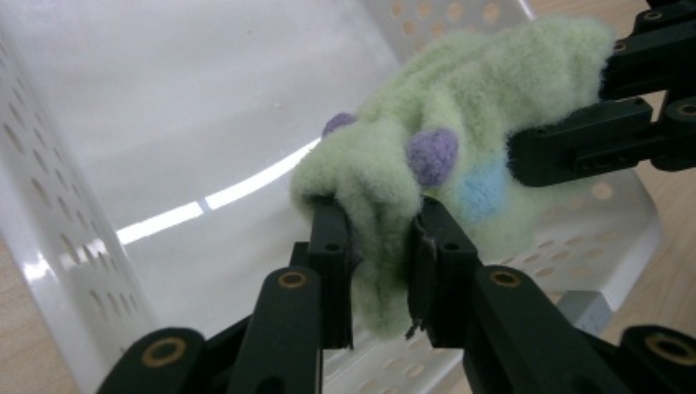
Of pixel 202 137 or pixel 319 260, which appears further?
pixel 202 137

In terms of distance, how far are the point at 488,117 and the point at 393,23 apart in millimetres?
161

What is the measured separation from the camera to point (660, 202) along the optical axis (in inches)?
12.67

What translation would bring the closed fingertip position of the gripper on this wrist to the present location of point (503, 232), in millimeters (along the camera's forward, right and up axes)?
(9, 44, -5)

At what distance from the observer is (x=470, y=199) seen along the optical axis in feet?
0.345

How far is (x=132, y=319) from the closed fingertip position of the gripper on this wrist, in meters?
0.087

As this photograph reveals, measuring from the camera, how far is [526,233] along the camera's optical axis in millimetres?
132

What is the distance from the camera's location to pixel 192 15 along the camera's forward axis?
0.191 metres

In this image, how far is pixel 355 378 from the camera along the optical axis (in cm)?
16.4

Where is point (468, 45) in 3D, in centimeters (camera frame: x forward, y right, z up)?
(10.9, 3.7, 4.7)

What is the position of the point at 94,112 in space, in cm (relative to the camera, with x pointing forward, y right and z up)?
(15.7, -11.3, 3.8)

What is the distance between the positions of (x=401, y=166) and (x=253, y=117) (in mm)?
122

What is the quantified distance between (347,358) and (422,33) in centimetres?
19.0

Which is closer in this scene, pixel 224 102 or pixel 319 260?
pixel 319 260

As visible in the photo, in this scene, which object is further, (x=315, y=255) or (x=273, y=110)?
(x=273, y=110)

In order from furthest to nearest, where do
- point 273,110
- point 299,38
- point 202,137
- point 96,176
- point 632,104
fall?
point 299,38 > point 273,110 > point 202,137 > point 96,176 > point 632,104

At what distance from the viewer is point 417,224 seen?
0.285ft

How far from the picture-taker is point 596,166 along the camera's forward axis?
0.099 metres

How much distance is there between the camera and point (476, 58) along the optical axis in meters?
0.102

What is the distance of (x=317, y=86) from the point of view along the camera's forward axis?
21.1cm

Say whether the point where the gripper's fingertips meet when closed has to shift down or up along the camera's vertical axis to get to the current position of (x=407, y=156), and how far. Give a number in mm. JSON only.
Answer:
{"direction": "up", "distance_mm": 18}

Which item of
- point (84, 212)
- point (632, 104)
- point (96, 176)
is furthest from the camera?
point (96, 176)

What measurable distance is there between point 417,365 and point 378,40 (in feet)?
0.654

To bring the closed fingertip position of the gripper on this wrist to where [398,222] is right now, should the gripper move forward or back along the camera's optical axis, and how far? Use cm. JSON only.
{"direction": "back", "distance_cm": 2.2}

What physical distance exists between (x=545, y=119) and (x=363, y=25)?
175 millimetres

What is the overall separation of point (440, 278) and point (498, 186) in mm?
49

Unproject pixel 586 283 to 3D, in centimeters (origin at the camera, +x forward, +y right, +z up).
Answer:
(14.4, 9.7, -3.5)
